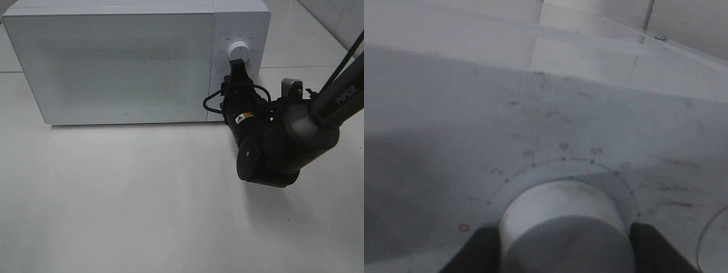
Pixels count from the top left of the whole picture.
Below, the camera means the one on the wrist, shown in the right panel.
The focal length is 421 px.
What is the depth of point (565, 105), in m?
0.112
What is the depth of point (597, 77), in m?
0.114
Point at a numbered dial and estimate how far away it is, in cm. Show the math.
Pixel: (565, 214)
Edge pixels: (500, 252), (632, 252)
Apparent span = 632 − 500 = 132 px
Physical span ≈ 3.3 cm
Depth = focal length × physical span ÷ apparent span = 421 × 3.3 ÷ 132 = 10.5 cm
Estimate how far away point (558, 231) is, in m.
0.104
